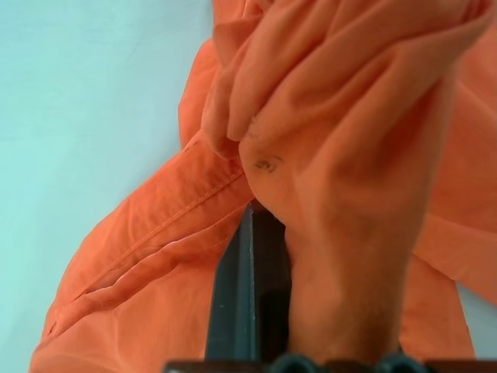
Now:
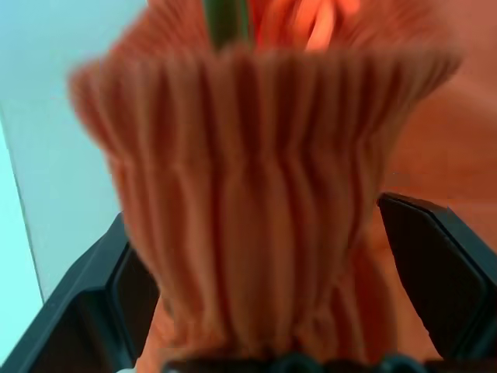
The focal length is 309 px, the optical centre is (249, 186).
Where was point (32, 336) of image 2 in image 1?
on the gripper
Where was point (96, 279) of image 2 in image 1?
moved
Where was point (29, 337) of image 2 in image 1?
on the gripper
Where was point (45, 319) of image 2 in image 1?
on the gripper
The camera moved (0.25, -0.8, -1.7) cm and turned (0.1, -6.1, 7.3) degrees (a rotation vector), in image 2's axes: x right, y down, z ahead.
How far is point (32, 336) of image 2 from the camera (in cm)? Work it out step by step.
In image 1: it moves with the camera, so can't triangulate
Depth by eye ≈ 5.5 cm
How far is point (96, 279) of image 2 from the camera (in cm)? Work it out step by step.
In image 1: it moved, so can't triangulate
Depth by eye ≈ 6.1 cm
